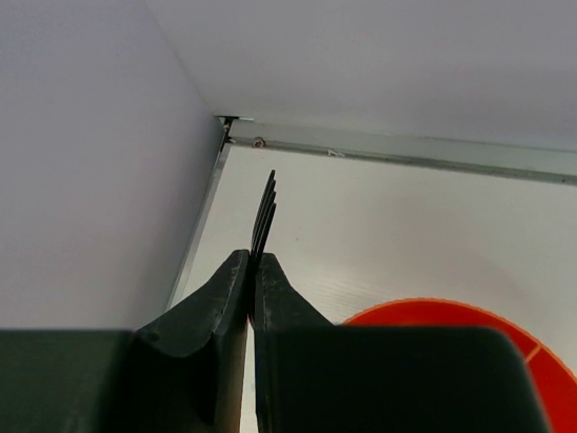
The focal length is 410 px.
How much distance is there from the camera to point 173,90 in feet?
1.176

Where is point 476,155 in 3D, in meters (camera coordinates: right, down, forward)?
(0.156, -0.051, 0.346)

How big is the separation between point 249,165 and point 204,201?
7.2cm

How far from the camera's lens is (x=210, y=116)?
1.385ft

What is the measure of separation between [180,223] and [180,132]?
0.290ft

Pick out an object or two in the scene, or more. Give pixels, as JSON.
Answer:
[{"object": "black fork", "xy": [263, 208]}]

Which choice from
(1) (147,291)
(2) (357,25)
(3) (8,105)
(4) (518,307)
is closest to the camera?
(3) (8,105)

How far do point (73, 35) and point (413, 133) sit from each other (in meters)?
0.272

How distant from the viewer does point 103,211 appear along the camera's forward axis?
0.990 feet

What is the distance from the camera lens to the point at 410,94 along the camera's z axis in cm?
31.7

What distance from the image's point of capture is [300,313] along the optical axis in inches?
3.49

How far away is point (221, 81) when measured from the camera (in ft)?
1.212

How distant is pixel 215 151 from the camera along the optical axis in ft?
1.450

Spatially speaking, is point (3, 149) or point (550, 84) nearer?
point (3, 149)

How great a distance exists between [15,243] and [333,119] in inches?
10.58

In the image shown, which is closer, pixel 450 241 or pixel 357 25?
pixel 357 25

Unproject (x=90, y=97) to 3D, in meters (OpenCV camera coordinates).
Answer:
(-0.136, -0.081, 0.273)

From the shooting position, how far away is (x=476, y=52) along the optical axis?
10.32 inches
